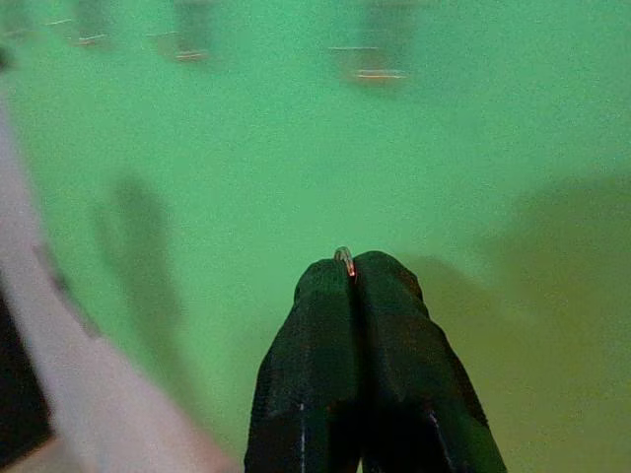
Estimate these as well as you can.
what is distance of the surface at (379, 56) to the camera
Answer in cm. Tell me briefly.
Close to 12.3 cm.
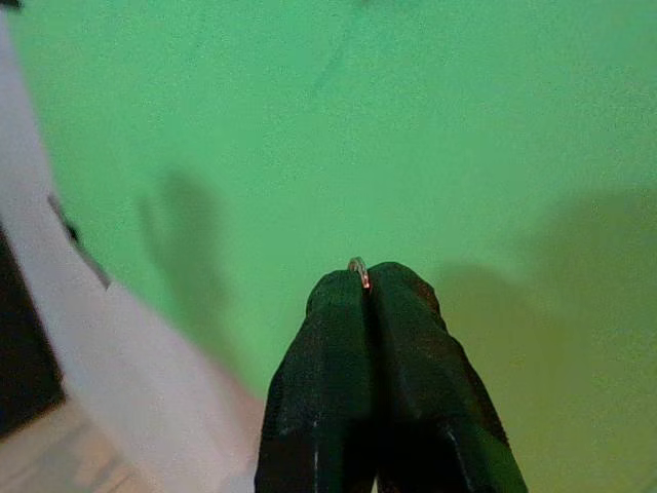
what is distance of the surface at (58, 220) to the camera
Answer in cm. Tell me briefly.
Close to 47.7 cm.
